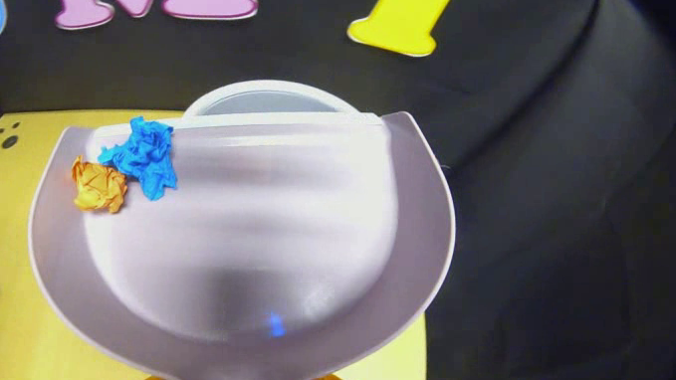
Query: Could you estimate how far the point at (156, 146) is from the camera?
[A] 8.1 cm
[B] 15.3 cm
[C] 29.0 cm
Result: [B]
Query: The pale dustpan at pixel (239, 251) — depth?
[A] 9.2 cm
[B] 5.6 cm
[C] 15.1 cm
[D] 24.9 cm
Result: [C]
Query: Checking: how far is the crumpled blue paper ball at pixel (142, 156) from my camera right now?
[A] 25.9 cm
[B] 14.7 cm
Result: [B]
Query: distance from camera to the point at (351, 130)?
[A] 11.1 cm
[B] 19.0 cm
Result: [B]
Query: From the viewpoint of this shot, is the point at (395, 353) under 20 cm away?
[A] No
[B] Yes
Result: [A]
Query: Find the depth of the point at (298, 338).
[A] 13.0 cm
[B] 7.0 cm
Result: [A]
